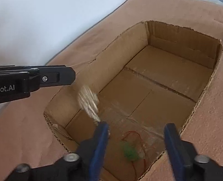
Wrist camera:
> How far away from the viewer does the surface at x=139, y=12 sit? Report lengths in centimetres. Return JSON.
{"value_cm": 46.3}
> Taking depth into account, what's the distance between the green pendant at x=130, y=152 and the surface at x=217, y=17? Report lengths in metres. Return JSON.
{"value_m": 0.410}
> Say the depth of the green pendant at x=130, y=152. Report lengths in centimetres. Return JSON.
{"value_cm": 22.0}
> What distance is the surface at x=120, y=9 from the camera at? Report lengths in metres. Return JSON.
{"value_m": 0.504}
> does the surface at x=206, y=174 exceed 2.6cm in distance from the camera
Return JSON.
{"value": true}
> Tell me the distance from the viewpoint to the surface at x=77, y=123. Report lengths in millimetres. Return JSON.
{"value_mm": 277}
